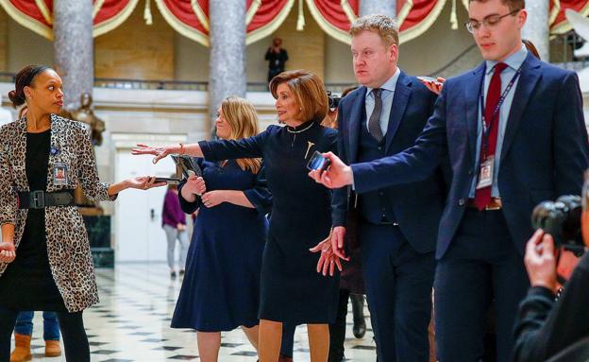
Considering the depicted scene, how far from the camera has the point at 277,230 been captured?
15.0 ft

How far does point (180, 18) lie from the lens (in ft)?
61.7

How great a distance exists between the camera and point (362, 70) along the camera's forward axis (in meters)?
3.89

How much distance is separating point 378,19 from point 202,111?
1732 cm

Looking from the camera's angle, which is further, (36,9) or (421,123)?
(36,9)

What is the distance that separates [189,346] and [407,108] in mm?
3842

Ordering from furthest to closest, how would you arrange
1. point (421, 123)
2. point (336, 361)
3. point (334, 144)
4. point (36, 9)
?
1. point (36, 9)
2. point (336, 361)
3. point (334, 144)
4. point (421, 123)

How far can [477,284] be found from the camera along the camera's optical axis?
301 cm

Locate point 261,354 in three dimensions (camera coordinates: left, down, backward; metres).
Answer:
(0.16, 0.87, -4.63)

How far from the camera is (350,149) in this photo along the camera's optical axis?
3.87m

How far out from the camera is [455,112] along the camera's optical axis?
3.16 metres

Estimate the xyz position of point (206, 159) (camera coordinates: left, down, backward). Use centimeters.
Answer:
(45, -11, -468)

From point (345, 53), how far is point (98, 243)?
331 inches

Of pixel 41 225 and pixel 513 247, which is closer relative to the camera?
pixel 513 247

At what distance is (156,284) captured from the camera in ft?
46.5

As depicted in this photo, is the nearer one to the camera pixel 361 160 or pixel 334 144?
pixel 361 160

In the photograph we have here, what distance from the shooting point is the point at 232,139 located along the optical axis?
16.4 feet

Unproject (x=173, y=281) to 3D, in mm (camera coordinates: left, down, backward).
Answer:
(1975, 1629, -15086)

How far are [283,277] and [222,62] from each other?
15.3 meters

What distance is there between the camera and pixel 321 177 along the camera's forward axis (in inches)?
127

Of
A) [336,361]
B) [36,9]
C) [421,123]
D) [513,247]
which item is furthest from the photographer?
[36,9]

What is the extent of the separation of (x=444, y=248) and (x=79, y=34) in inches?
650

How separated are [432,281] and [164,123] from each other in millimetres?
17754
